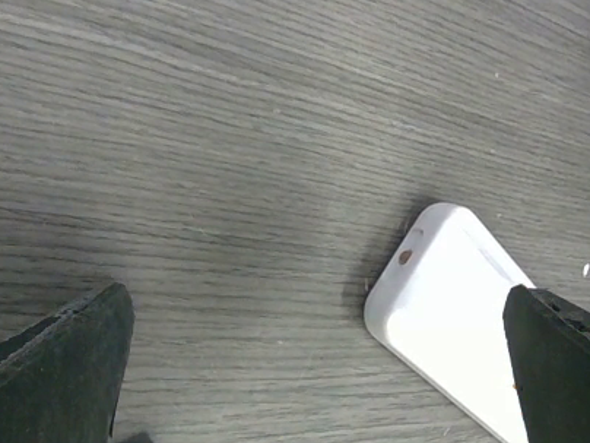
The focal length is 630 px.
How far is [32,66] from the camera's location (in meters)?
0.140

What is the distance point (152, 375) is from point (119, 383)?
2.3 centimetres

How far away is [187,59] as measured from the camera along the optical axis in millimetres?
156

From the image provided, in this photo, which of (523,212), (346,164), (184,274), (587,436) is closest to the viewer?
(587,436)

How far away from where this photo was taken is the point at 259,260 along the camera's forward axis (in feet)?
0.571

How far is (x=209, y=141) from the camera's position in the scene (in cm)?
16.2

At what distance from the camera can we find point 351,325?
0.193 m

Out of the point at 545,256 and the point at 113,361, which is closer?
the point at 113,361

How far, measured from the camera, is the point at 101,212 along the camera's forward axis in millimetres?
151

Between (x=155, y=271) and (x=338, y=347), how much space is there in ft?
0.207

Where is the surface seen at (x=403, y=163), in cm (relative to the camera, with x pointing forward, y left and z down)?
(19.5, -3.4, -1.8)

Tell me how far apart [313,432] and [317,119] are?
0.094m

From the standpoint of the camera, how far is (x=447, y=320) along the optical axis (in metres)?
0.188

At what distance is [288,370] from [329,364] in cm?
1.4

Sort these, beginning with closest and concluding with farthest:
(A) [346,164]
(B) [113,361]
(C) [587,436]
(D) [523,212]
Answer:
(C) [587,436] < (B) [113,361] < (A) [346,164] < (D) [523,212]

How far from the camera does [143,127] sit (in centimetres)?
15.3

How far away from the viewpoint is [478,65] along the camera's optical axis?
20.6 cm

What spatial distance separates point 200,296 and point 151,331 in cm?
1.5

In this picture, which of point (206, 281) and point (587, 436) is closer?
point (587, 436)

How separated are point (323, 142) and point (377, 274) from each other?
4.5 centimetres

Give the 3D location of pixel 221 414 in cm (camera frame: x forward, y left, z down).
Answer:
(17.4, 2.0, 5.3)

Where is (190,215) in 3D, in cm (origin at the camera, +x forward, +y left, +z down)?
(16.2, 2.6, -0.1)

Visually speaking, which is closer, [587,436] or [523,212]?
[587,436]
